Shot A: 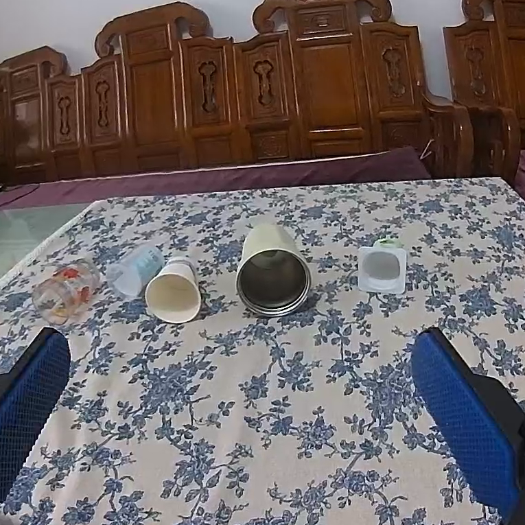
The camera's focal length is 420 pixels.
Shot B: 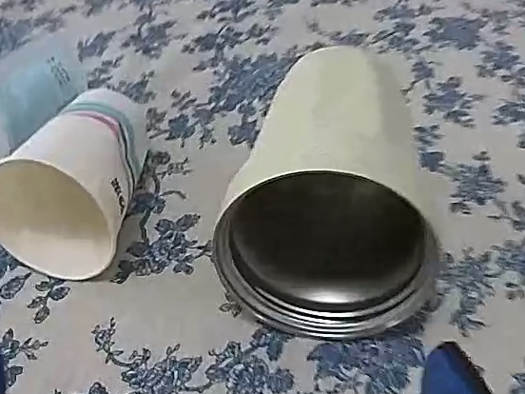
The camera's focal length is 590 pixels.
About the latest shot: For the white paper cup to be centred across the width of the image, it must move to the right.
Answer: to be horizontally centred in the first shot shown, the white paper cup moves right.
